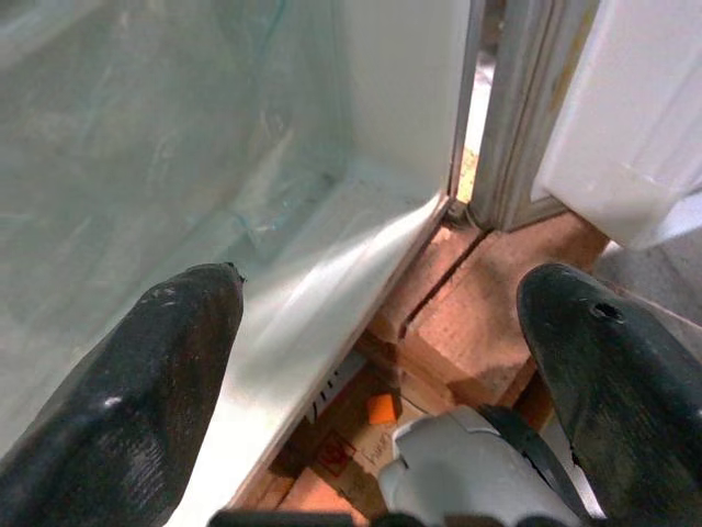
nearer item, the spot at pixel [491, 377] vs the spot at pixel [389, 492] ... the spot at pixel [389, 492]
